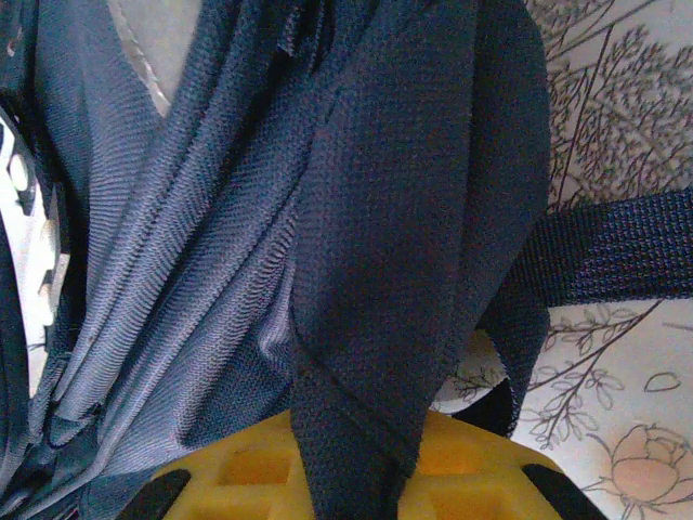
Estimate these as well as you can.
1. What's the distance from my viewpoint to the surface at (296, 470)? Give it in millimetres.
64 mm
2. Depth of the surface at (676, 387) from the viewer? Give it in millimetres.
95 mm
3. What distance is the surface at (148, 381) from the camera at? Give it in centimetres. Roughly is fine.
9 cm
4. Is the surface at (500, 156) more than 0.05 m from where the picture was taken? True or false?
True
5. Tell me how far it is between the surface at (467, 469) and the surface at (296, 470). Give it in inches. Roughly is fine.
1 in
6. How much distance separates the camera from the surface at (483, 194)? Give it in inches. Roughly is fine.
3 in
